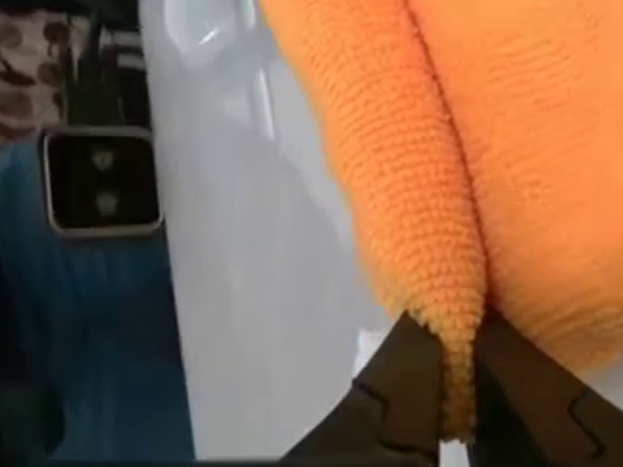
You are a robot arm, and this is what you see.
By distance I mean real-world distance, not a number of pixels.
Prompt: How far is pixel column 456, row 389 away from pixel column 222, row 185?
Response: 16.4 cm

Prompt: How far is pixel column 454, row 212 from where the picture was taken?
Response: 10.4 cm

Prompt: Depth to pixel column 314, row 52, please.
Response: 12.4 cm

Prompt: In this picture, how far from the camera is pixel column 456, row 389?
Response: 8.9 cm

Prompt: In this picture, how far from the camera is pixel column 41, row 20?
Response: 216.1 cm

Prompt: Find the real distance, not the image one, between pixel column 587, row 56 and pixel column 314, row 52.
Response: 5.2 cm

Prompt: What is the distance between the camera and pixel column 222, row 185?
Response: 23.9 cm

